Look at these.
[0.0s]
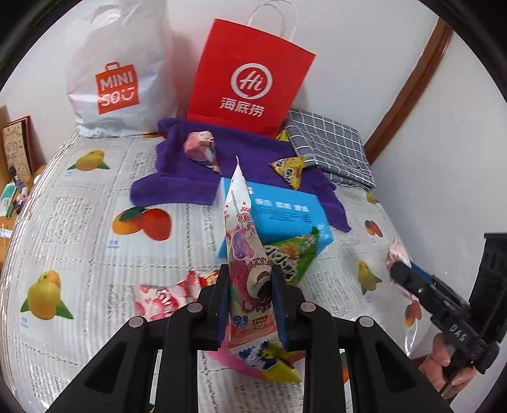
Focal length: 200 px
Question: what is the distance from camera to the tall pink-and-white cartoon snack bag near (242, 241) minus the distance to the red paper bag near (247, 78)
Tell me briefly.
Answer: I'd say -21.0 cm.

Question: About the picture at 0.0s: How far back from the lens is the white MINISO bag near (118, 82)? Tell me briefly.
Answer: Close to 22.7 cm.

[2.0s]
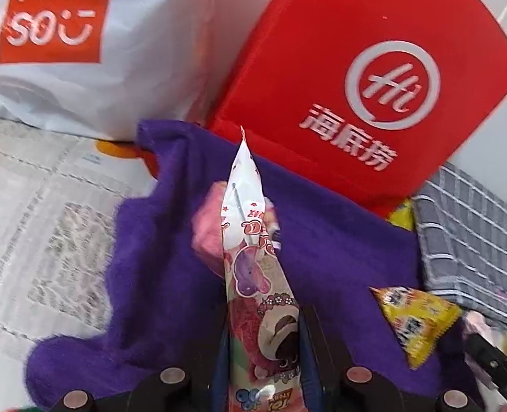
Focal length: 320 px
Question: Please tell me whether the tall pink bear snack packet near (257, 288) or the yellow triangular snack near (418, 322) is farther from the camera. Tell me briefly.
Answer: It's the yellow triangular snack.

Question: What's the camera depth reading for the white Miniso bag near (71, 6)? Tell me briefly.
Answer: Approximately 15.8 cm.

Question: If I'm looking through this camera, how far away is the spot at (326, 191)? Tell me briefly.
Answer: It's 30.5 cm away.

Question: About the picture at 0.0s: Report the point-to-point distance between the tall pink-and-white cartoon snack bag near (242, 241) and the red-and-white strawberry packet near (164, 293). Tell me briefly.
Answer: Straight line: 11.7 cm.

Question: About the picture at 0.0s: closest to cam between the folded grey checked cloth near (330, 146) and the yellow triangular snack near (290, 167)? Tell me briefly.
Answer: It's the yellow triangular snack.

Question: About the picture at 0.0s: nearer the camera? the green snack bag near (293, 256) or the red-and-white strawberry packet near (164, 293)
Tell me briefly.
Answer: That's the red-and-white strawberry packet.

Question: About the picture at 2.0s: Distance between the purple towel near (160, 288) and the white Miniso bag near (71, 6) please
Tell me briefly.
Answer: Roughly 19.7 cm.

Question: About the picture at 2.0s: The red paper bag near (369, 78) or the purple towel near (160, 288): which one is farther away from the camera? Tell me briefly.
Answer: The red paper bag, by depth.

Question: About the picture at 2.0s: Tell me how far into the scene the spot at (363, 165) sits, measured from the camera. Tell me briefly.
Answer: 29.8 cm, roughly.

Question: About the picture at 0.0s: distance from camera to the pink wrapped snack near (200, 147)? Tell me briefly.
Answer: 28.7 cm or so.

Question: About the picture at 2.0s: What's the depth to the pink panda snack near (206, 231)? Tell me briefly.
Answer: The pink panda snack near (206, 231) sits about 20.1 cm away.

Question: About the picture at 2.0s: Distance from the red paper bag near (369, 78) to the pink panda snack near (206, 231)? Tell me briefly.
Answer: Roughly 17.6 cm.

